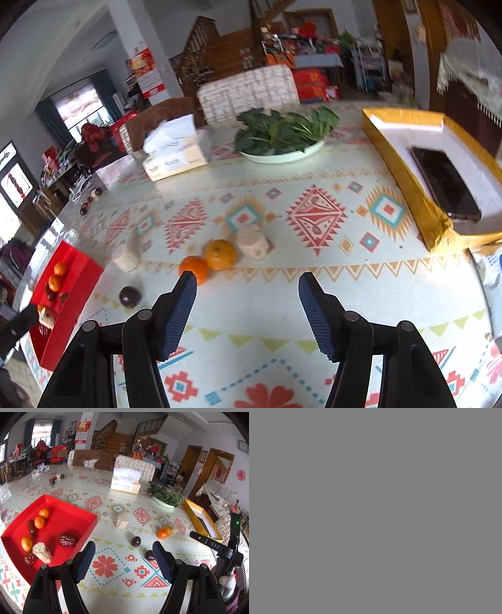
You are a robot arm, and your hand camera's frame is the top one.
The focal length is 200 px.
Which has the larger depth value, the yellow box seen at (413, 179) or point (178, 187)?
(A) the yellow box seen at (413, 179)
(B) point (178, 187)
(B) point (178, 187)
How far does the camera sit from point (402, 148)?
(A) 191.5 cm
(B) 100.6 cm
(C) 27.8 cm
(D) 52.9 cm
(C) 27.8 cm
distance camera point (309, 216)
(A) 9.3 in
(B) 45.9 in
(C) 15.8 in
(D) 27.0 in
(A) 9.3 in
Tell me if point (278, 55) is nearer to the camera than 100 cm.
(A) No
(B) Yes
(A) No
